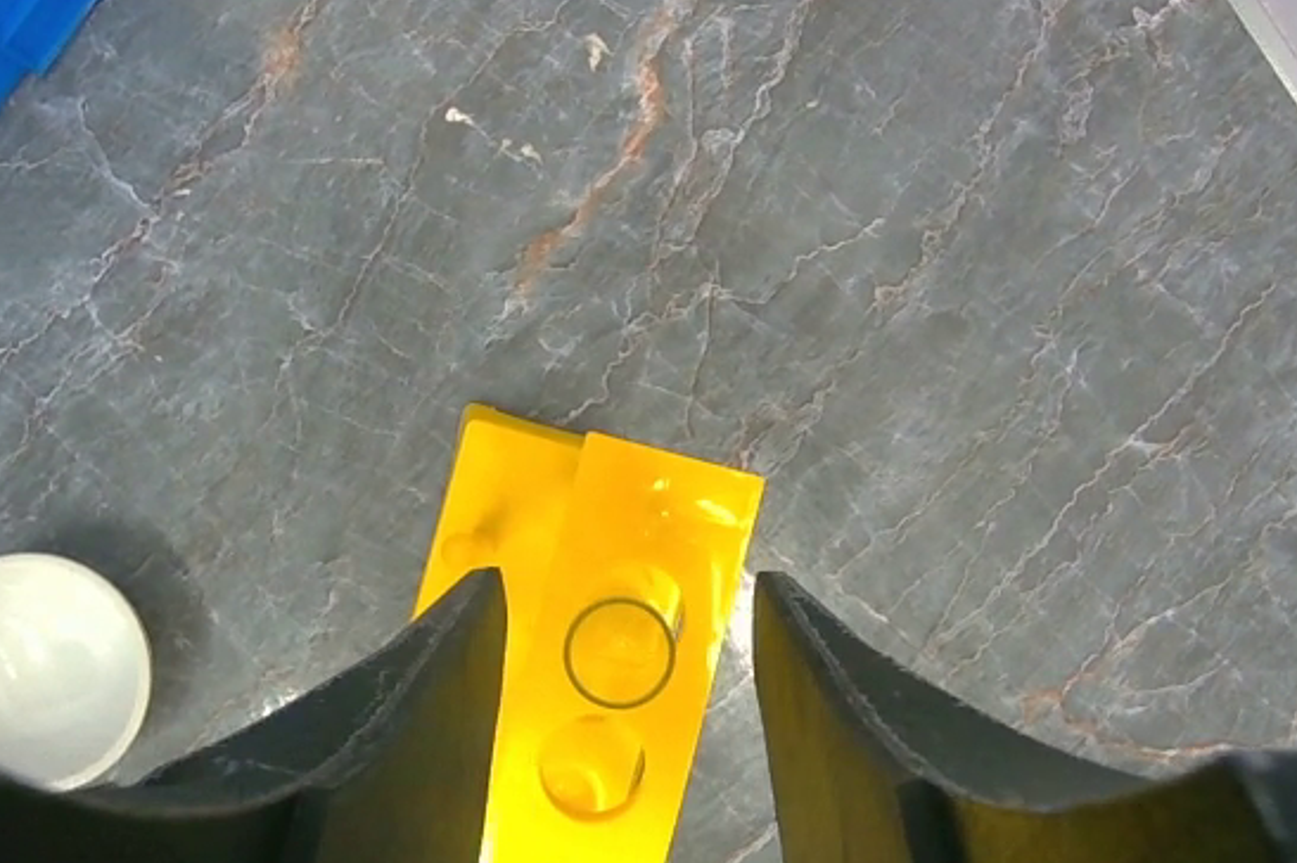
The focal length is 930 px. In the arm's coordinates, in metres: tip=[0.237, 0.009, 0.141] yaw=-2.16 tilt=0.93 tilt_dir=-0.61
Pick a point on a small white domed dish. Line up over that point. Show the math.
Small white domed dish: pixel (24, 676)
Where the gripper would land: (625, 579)
Gap right in the picture ≈ -0.168 m
Gap up in the picture ≈ -0.031 m
Picture right, in the arm's axes = (cos(yaw), sin(yaw)) = (cos(-2.16), sin(-2.16)) = (-0.556, -0.831)
Picture up, in the arm's axes = (-sin(yaw), cos(yaw)) = (0.831, -0.556)
Move = gap right * picture right + gap up * picture up = -0.168 * (-0.556, -0.831) + (-0.031) * (0.831, -0.556) = (0.068, 0.157) m
New position = tip + move = (0.237, 0.009) + (0.068, 0.157) = (0.305, 0.166) m
Distance to move = sqrt(0.068^2 + 0.157^2) = 0.171 m
Lined up already (within 0.02 m)? 0.171 >= 0.02, so no
